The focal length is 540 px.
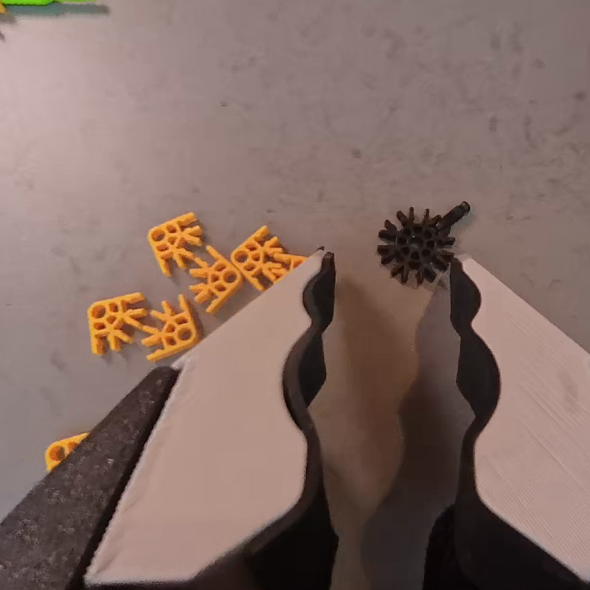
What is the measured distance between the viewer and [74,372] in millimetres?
162

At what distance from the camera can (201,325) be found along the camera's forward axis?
162mm

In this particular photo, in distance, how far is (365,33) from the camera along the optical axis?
7.26 inches

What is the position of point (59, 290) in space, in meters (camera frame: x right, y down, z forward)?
(-0.064, 0.000, 0.170)

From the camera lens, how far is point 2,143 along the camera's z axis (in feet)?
0.612

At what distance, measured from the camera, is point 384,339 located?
0.153 meters

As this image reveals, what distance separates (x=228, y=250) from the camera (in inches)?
6.60

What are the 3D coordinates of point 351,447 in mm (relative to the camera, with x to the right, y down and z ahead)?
(16, 42, 146)

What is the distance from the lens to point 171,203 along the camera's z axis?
6.86 inches

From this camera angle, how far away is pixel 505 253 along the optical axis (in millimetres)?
156

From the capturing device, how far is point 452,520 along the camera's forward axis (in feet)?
0.446

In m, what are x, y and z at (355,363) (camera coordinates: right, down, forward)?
(0.018, 0.020, 0.152)
